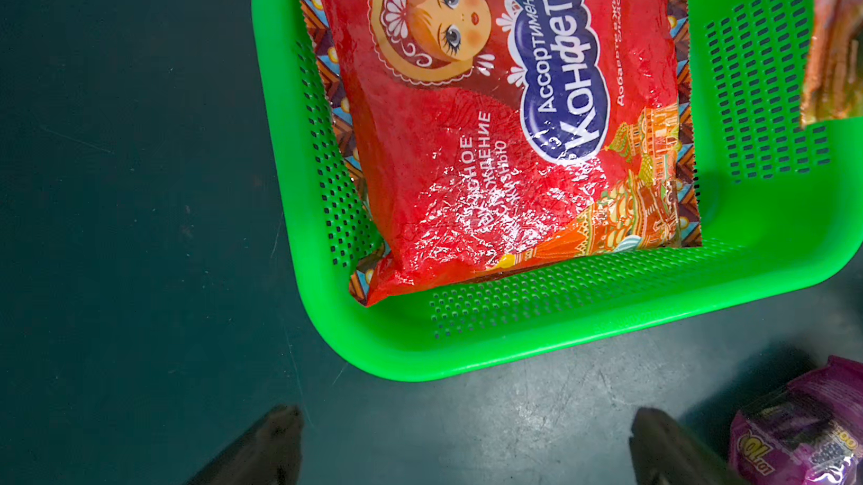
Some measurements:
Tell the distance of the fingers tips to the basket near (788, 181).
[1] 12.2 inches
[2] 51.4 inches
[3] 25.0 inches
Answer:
1
